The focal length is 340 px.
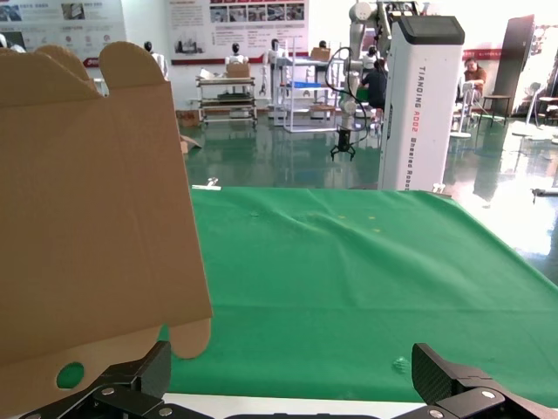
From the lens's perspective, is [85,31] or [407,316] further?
[85,31]

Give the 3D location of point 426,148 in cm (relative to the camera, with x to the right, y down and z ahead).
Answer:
(73.5, -31.5, 171.3)

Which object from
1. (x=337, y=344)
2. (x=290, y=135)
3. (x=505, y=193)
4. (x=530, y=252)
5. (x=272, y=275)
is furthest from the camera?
(x=290, y=135)

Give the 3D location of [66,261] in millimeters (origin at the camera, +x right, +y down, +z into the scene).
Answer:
(-192, 45, 304)

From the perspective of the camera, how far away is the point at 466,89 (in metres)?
4.409

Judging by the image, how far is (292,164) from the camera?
127.83 inches

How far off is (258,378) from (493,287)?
0.344m

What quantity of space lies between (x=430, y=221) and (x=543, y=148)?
4.008 meters

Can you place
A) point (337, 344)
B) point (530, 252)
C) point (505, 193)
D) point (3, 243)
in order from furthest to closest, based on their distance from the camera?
1. point (505, 193)
2. point (530, 252)
3. point (337, 344)
4. point (3, 243)

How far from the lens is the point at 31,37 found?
4.525 meters

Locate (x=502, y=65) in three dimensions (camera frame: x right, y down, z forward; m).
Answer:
(2.923, -1.929, 4.450)

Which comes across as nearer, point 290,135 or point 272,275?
point 272,275

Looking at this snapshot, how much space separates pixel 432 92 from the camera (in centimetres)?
160.6

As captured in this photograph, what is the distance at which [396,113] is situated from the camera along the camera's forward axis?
1.716 metres

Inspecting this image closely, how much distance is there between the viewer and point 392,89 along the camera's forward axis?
5.659 feet

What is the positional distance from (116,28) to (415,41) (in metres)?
4.492

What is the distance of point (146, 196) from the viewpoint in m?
0.303

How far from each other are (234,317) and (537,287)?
0.402m

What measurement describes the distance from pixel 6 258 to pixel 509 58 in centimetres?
553.1

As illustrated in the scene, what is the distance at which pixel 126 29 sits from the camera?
15.286 ft

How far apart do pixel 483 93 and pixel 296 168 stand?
326.5 cm

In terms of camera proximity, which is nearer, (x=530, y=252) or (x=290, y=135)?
(x=530, y=252)

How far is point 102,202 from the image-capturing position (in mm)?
294
